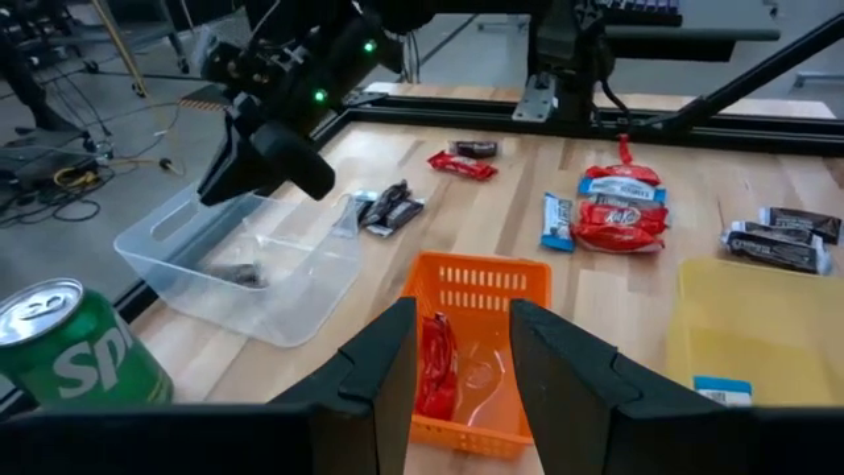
What horizontal-and-vertical displacement aligns the gripper with the red candy wrapper at (438, 381)?

0.2 centimeters left, then 14.6 centimeters down

Forward distance along the tool axis, fingertips to the orange basket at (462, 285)?

24.5 centimeters

Where along the depth axis is the red candy wrapper at (438, 381), counting from the camera?

31.0 centimeters

